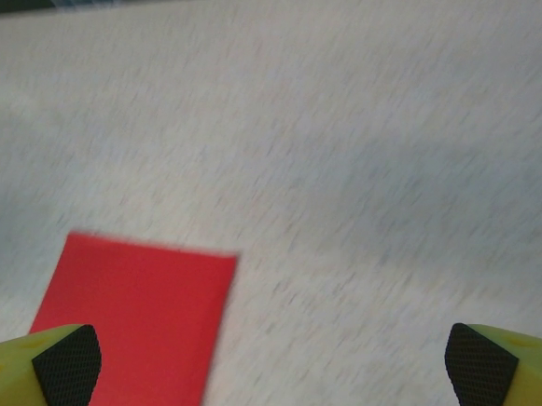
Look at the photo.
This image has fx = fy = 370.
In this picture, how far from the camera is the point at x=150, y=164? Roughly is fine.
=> about 39 cm
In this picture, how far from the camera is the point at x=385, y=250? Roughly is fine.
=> about 29 cm
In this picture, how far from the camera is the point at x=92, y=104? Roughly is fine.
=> about 46 cm
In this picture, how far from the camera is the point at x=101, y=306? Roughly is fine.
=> about 33 cm
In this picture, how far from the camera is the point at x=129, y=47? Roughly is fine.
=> about 49 cm
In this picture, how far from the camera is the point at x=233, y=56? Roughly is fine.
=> about 43 cm
